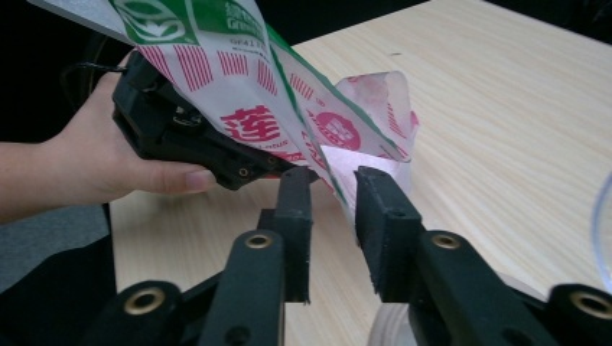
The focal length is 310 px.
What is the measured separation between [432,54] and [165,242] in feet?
1.272

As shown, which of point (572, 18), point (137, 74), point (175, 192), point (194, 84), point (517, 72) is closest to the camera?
point (194, 84)

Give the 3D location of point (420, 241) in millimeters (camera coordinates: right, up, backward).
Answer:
(27, -16, -72)

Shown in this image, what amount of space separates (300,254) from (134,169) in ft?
0.519

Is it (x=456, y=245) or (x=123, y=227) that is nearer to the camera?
(x=456, y=245)

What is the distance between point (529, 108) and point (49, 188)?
43.0cm

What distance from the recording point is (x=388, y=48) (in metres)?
0.432

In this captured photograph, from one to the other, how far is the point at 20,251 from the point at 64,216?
16.3 centimetres

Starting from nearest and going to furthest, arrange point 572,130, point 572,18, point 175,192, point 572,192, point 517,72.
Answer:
point 175,192, point 572,192, point 572,130, point 517,72, point 572,18

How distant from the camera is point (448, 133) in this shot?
12.22 inches

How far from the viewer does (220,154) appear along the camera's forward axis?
192 mm

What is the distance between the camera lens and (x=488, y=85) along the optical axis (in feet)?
1.164

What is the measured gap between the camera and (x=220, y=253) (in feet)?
0.813

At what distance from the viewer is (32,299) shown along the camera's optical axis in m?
0.311

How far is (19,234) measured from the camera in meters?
1.143

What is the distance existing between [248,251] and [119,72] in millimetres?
166

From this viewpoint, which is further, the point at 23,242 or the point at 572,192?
the point at 23,242

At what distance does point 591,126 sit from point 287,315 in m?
0.331

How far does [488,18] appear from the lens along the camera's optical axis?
46.1 centimetres

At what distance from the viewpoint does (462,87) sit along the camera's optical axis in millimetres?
358

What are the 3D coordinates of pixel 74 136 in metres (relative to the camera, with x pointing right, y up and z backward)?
(-0.150, 0.025, -0.203)

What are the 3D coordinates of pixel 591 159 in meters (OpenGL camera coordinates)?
(0.252, 0.013, -0.273)
